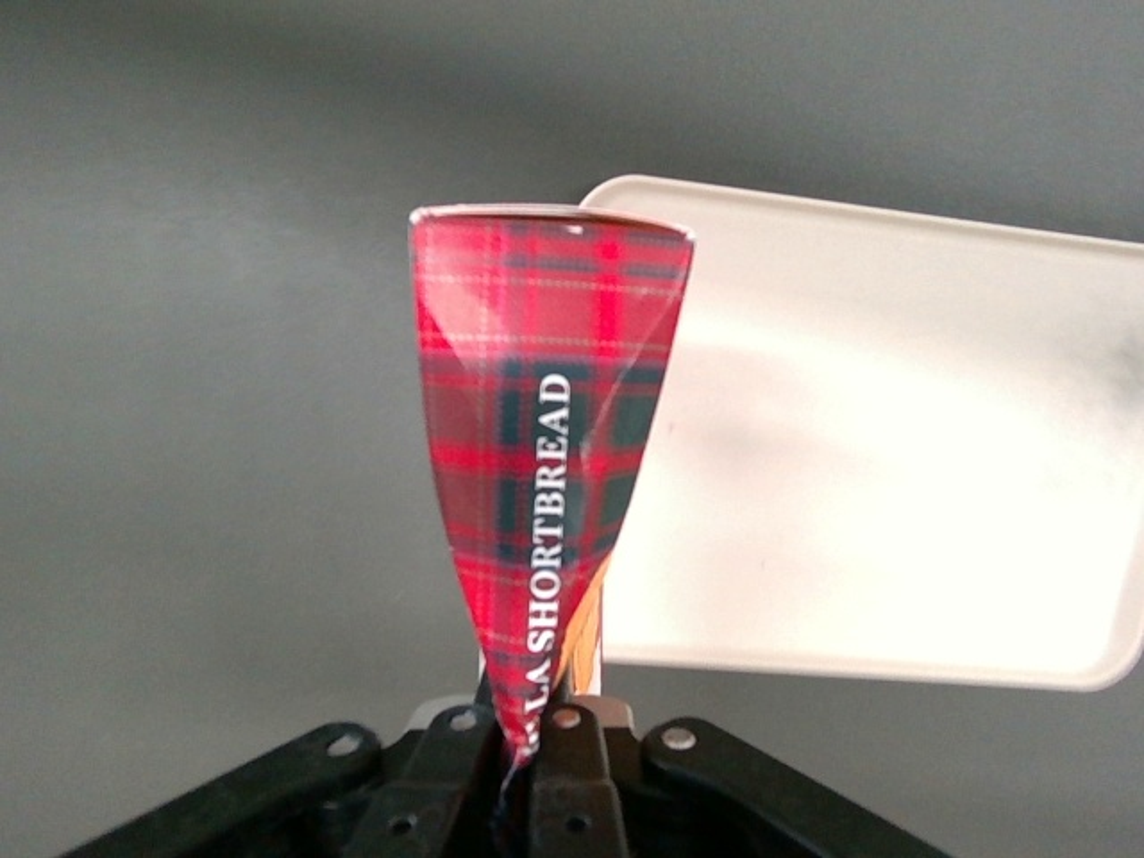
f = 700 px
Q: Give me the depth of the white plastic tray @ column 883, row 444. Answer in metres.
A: 0.392
